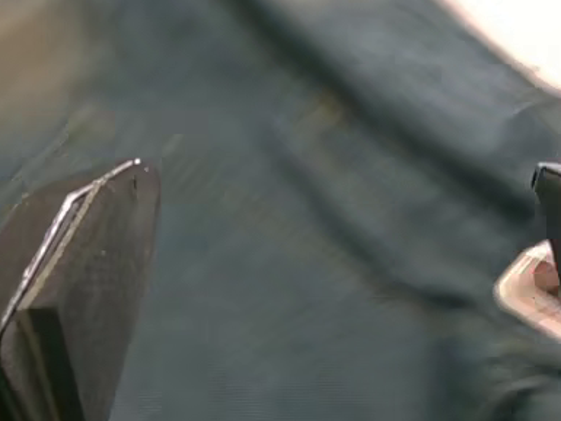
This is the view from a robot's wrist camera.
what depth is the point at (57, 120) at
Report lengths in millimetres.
approx. 254 mm
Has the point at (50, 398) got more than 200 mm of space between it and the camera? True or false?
false
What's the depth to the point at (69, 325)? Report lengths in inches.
approx. 2.6 in
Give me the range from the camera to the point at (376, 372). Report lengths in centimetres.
approx. 23.4 cm
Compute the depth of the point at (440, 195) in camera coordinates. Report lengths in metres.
approx. 0.312 m
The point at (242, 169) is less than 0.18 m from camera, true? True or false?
false
